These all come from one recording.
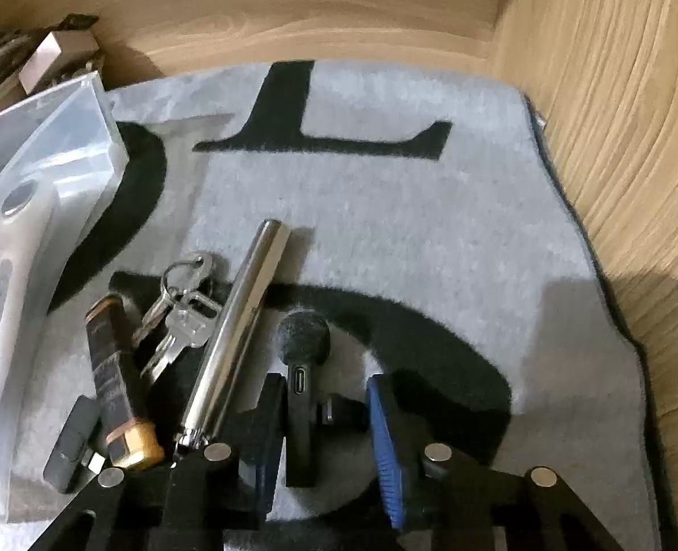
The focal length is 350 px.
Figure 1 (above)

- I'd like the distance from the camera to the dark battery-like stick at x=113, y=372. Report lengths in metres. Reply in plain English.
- 0.110m or so.
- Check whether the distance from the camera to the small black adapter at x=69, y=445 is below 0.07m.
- No
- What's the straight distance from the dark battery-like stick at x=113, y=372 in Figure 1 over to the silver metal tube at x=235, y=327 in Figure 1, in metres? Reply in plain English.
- They're about 0.053m apart.
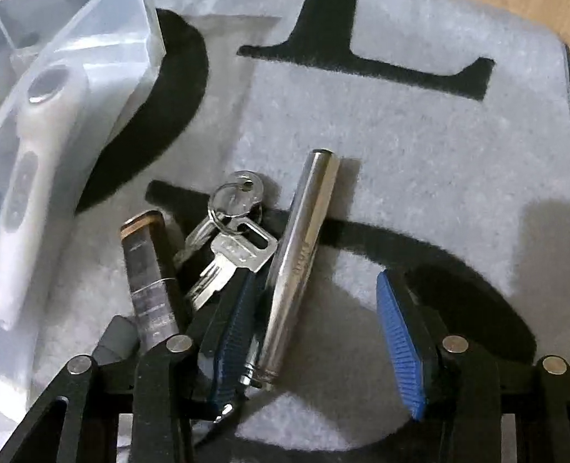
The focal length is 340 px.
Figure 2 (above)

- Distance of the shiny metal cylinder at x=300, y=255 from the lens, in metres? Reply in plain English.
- I'd estimate 0.130m.
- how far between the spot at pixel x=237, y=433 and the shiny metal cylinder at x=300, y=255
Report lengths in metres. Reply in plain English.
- Close to 0.073m.
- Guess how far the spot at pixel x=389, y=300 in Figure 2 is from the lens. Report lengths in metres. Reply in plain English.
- The spot at pixel x=389, y=300 in Figure 2 sits about 0.099m away.
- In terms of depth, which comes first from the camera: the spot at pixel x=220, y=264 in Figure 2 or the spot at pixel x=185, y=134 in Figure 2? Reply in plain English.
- The spot at pixel x=220, y=264 in Figure 2, by the look of it.
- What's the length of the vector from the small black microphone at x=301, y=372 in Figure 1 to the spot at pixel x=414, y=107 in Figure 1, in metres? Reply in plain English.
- approx 0.211m
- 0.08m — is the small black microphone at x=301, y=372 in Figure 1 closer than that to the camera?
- No
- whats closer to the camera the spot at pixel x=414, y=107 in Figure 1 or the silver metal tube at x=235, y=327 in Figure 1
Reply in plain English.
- The silver metal tube at x=235, y=327 in Figure 1 is the nearer one.
